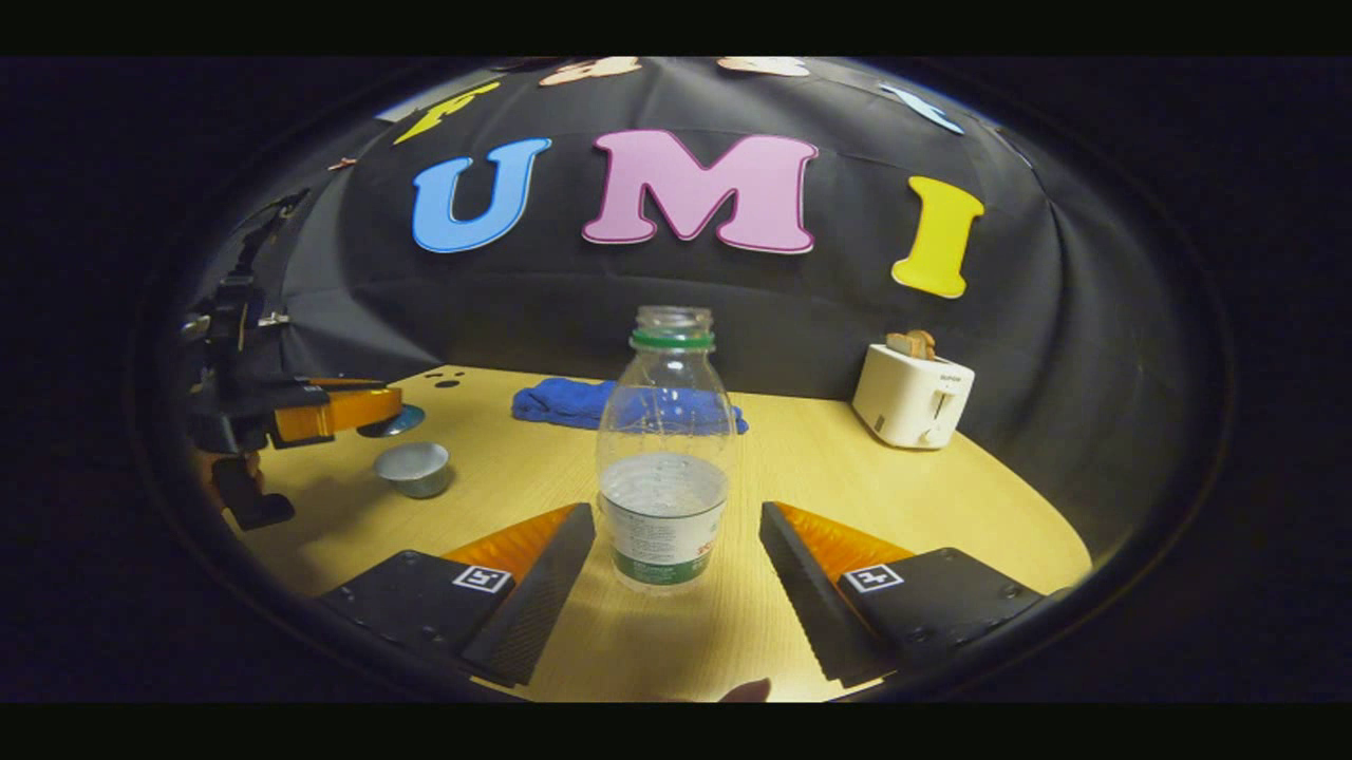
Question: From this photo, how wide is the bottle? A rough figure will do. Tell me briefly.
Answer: The bottle is roughly 67 mm across.

